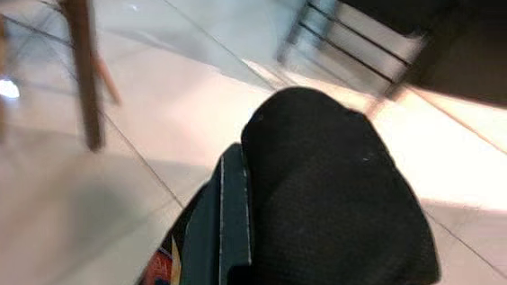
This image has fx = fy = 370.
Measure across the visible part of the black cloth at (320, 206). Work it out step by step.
True span ≈ 3.8 cm
Edges: (251, 205), (420, 208)
Span in the image = √((420 - 251)² + (208 - 205)²) = 169 px
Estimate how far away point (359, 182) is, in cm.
8.2
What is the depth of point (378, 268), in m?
0.070
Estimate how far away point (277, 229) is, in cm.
7.5
